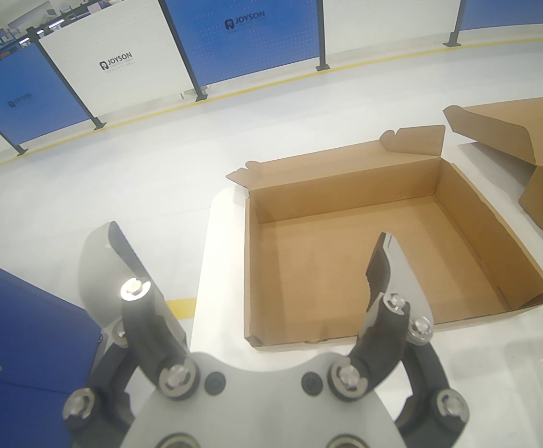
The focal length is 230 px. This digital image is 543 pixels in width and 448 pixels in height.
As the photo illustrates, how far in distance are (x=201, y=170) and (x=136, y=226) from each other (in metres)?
0.653

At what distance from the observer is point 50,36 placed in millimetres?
2204

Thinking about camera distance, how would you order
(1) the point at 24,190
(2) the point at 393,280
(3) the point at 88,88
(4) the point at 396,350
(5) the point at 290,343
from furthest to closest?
(3) the point at 88,88 → (1) the point at 24,190 → (5) the point at 290,343 → (2) the point at 393,280 → (4) the point at 396,350

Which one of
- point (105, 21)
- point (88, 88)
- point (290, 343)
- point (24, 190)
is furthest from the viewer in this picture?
point (88, 88)

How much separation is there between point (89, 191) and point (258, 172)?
2188 millimetres

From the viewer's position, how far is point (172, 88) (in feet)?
9.327

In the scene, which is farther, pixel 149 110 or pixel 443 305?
pixel 149 110

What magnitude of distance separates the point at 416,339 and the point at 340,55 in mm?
3414

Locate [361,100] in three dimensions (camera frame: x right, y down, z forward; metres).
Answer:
(0.822, -1.123, 2.075)

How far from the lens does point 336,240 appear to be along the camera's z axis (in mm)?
366

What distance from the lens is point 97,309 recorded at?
0.081 meters

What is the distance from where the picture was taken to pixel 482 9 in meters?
2.188

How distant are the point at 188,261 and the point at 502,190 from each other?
1304 mm

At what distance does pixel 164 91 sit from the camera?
286.1 cm

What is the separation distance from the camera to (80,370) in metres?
0.882

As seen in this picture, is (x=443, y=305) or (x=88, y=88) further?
(x=88, y=88)

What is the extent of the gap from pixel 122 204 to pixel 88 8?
2246 millimetres

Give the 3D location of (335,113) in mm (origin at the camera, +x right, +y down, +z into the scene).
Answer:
(563, -978, 2022)

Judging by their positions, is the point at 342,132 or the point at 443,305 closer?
the point at 443,305

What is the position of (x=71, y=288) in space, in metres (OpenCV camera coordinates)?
(-1.246, 0.400, 1.349)

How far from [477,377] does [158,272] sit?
1386mm

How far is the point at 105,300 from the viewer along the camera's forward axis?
3.20 inches

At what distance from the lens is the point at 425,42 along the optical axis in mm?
2564
